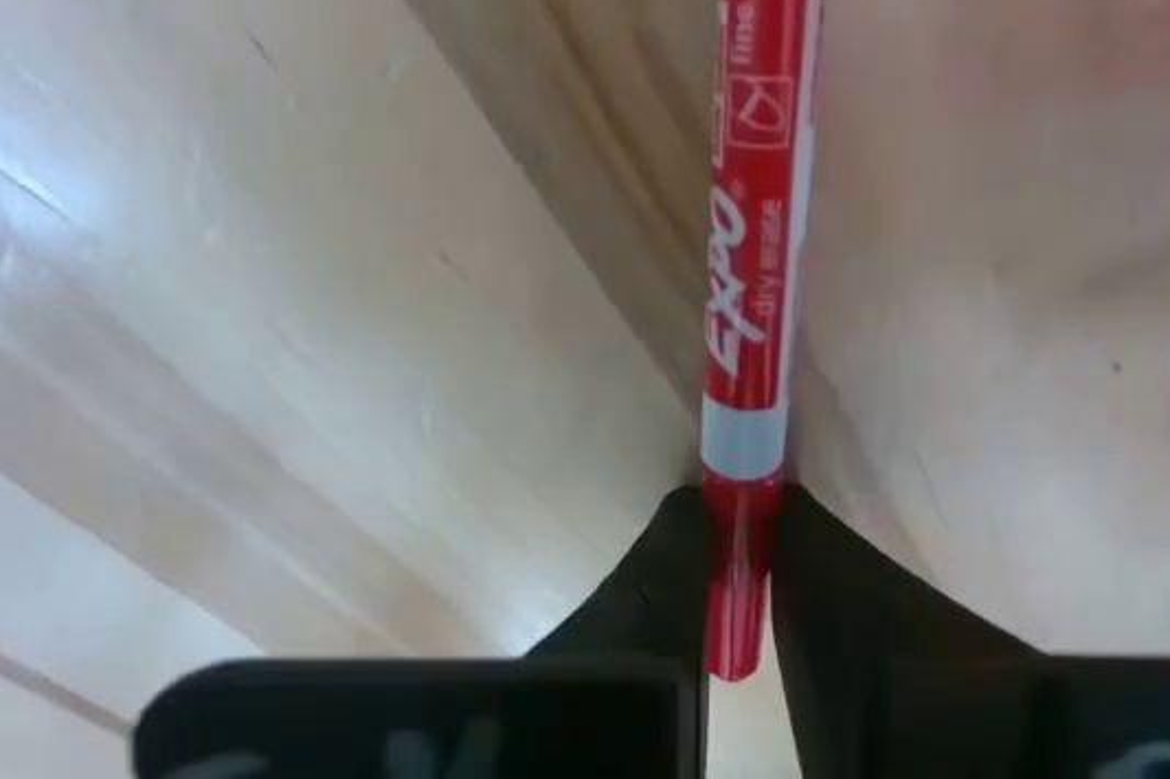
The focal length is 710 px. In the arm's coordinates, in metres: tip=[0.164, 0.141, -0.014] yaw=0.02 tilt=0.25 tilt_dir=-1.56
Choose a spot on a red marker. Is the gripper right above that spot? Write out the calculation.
Red marker: pixel (747, 336)
Where the gripper would land: (737, 507)
Gap right in the picture ~ -0.001 m
Gap up in the picture ~ 0.035 m
Picture right, in the arm's axes = (cos(yaw), sin(yaw)) = (cos(0.02), sin(0.02)) = (1.000, 0.020)
Picture up, in the arm's axes = (-sin(yaw), cos(yaw)) = (-0.020, 1.000)
Move = gap right * picture right + gap up * picture up = -0.001 * (1.000, 0.020) + 0.035 * (-0.020, 1.000) = (-0.002, 0.035) m
Target = tip + move = (0.164, 0.141) + (-0.002, 0.035) = (0.162, 0.176) m
Length of the move = sqrt((-0.002)**2 + 0.035**2) = 0.035 m
Lined up (within 0.02 m)? 0.035 >= 0.02, so no
